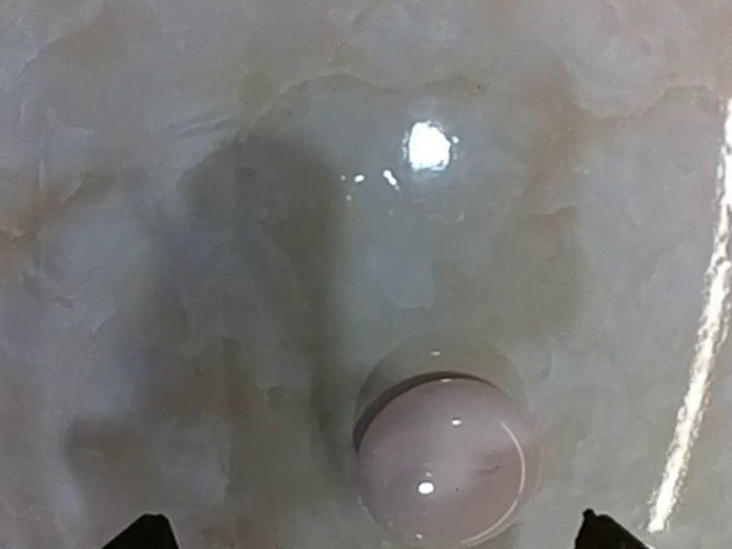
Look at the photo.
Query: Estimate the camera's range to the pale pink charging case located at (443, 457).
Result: ~142 mm
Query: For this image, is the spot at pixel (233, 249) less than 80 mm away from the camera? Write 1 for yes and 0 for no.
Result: 0
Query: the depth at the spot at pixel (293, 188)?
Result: ~132 mm
